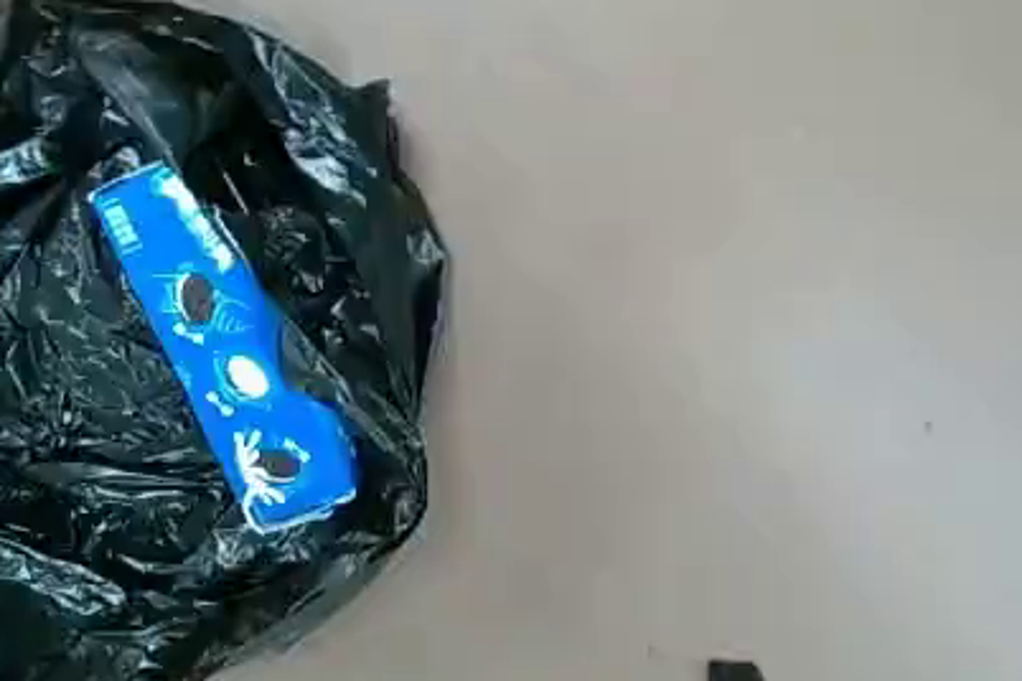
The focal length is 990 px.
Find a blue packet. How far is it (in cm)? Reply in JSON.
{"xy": [278, 440], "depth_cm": 45.6}
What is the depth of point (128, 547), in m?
0.528
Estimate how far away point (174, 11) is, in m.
0.399
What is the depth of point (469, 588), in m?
0.544
